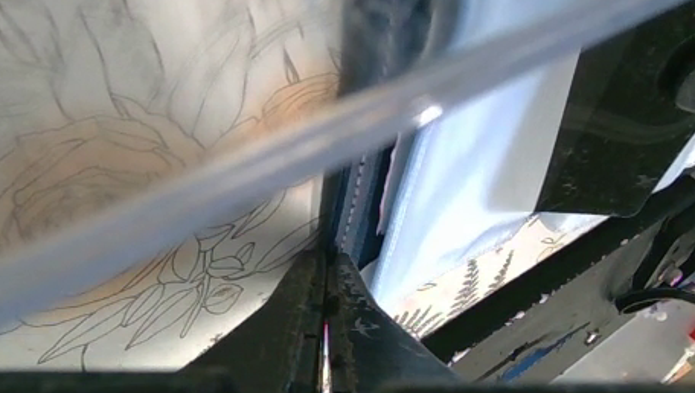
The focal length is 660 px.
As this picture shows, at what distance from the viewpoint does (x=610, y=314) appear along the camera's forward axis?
378mm

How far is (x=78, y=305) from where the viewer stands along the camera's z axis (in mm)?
113

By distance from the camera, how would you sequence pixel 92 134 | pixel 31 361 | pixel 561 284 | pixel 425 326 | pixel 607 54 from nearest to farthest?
pixel 92 134 < pixel 31 361 < pixel 607 54 < pixel 425 326 < pixel 561 284

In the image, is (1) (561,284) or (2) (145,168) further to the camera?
(1) (561,284)

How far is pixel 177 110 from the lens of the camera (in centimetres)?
10.0

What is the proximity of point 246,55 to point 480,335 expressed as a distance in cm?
19.6

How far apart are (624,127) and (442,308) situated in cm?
8.5

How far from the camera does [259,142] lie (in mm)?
116

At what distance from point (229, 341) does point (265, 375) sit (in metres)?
0.014

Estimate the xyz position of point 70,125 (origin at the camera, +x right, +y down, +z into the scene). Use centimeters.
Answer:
(-3.9, -1.0, 9.0)

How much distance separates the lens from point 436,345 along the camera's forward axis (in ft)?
0.819

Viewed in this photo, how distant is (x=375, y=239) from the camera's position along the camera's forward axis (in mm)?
161

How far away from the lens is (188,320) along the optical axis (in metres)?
0.136

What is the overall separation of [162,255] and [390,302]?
8.7cm

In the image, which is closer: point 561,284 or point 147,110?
point 147,110

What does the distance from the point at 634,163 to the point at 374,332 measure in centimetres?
12.0

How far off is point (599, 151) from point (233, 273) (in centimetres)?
10.4

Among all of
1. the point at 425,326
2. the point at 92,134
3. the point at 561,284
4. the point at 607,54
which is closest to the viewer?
the point at 92,134

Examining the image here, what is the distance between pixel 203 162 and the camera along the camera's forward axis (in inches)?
4.35

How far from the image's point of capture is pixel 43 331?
112 millimetres

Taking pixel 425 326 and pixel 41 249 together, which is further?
pixel 425 326

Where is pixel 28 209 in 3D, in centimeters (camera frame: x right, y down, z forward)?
(-4.7, 0.2, 9.5)

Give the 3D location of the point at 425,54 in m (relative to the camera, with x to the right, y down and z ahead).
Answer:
(0.015, -0.028, 0.128)
